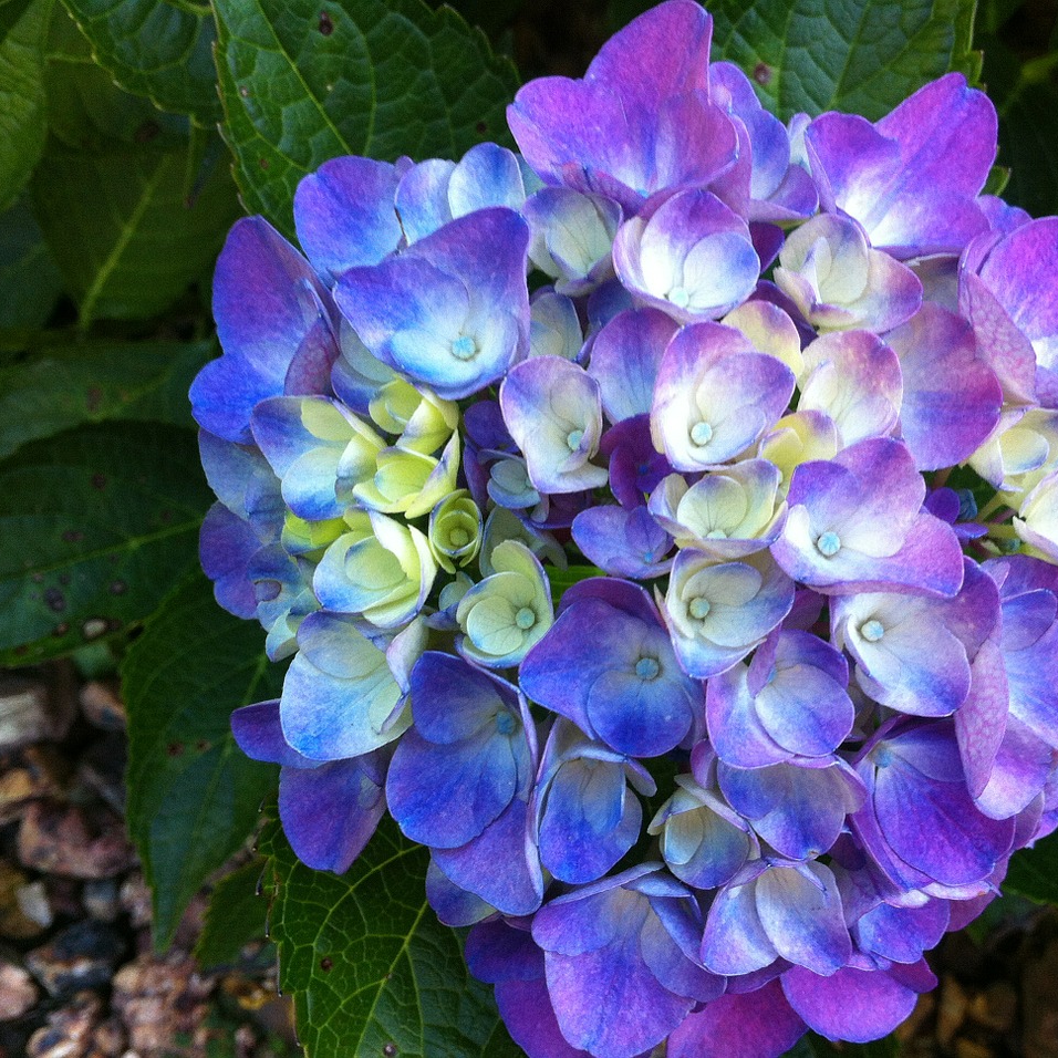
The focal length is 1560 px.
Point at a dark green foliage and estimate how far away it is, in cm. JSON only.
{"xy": [192, 745], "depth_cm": 31.9}
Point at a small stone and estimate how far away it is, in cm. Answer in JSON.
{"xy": [73, 841], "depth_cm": 40.0}
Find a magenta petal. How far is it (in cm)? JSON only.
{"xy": [944, 389], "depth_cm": 22.9}
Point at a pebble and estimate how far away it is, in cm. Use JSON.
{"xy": [4, 718], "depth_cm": 40.0}
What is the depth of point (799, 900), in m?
0.228
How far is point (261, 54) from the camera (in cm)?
25.7
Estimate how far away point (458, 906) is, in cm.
23.6
